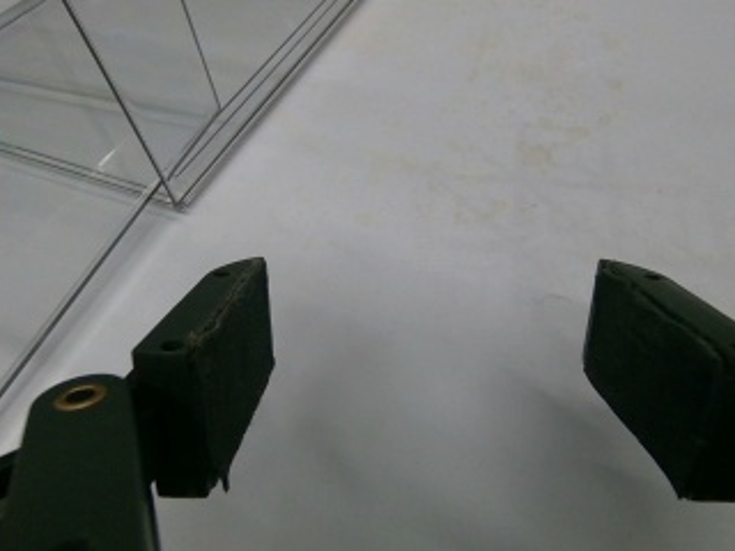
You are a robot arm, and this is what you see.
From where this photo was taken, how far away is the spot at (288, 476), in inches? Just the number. 4.3
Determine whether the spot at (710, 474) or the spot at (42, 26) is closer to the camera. spot at (710, 474)
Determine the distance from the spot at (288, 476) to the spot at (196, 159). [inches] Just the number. 4.3
